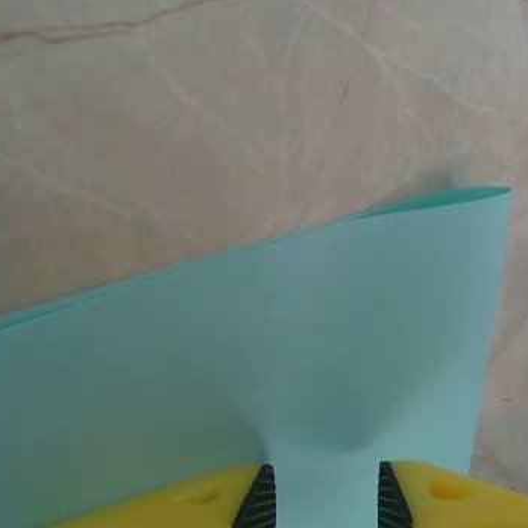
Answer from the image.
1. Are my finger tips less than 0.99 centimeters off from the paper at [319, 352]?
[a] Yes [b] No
[b]
